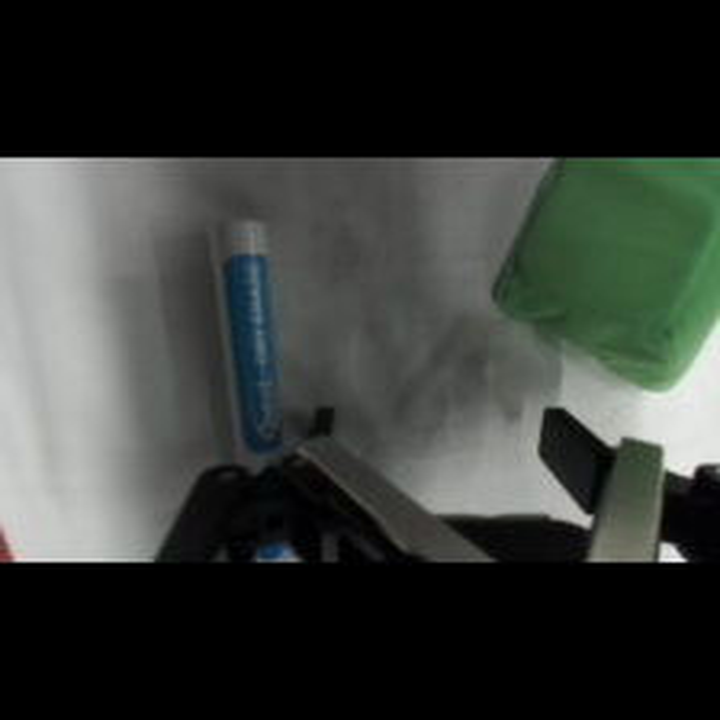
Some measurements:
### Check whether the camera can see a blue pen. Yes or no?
Yes

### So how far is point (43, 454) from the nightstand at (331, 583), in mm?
No nightstand in view, so I can't say.

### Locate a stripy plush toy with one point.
I'd need a view that shows the stripy plush toy, and this one doesn't.

